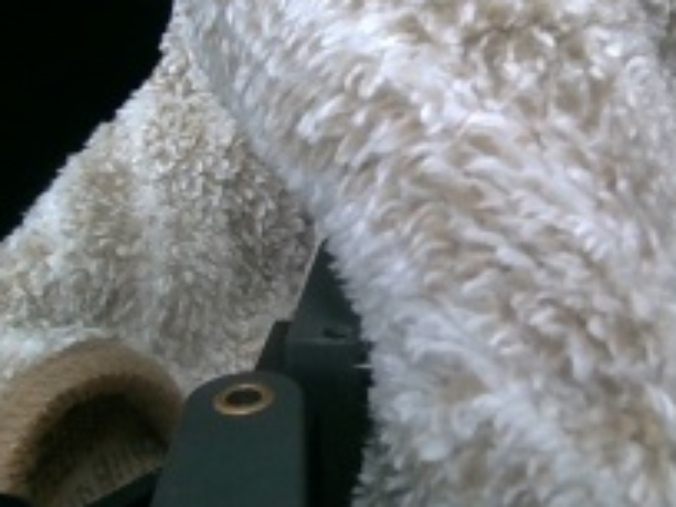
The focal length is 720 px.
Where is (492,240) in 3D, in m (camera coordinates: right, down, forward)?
(0.015, -0.001, 0.067)

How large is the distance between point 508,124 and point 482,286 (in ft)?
0.05

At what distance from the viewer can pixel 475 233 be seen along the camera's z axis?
0.07 metres

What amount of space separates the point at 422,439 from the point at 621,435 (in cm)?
1.8

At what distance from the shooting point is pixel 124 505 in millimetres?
72

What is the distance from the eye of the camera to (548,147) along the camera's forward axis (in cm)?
6.9

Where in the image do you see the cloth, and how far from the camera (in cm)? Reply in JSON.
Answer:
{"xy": [475, 180], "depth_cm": 6.8}

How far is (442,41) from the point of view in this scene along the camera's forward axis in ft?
0.24

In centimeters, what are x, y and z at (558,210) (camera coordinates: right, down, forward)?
(2.1, -0.4, 6.7)

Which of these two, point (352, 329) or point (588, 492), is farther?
point (352, 329)

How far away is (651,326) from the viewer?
0.06 metres

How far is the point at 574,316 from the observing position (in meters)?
0.06

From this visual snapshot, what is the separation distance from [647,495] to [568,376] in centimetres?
1.2

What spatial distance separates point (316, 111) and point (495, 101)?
19 millimetres

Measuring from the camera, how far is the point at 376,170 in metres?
0.07

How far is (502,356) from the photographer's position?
0.07 meters
